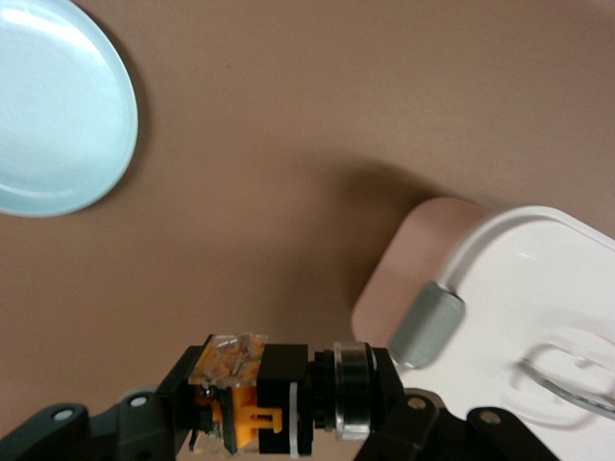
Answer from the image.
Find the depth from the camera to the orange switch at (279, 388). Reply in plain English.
11.7 cm, roughly.

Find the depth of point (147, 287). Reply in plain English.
Depth: 38.3 cm.

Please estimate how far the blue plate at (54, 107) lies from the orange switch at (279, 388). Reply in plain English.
Straight line: 32.4 cm.

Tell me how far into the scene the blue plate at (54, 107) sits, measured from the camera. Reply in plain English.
Depth: 31.2 cm.

